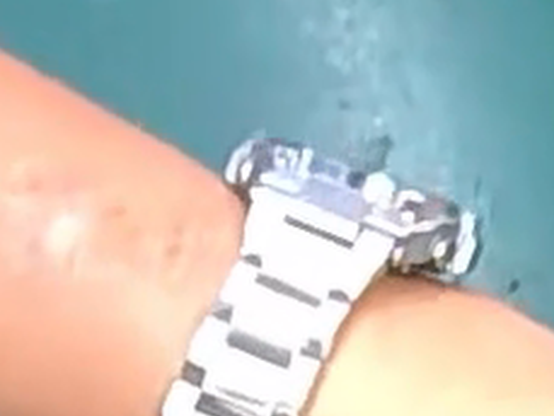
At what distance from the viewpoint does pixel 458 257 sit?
294 mm

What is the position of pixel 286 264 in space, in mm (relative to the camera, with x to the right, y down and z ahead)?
(2, 10, 279)

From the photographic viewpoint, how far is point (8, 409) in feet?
0.973

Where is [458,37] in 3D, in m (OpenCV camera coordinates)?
(0.040, -0.038, 0.362)

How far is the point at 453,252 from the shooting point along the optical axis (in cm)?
29.3

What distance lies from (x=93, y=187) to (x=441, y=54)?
0.104 m

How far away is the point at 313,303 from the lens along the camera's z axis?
10.86 inches

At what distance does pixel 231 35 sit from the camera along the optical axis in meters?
0.368

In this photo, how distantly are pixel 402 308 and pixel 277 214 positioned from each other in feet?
0.090

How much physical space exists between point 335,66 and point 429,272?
0.084m

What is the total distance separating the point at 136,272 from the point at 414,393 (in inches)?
2.02

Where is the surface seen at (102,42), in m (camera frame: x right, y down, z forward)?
(-0.039, -0.037, 0.369)

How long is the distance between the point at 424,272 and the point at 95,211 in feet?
0.193

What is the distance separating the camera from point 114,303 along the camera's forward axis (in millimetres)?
282

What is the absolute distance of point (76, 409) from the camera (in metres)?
0.291

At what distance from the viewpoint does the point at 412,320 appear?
0.282 metres

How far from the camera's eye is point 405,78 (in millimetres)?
360
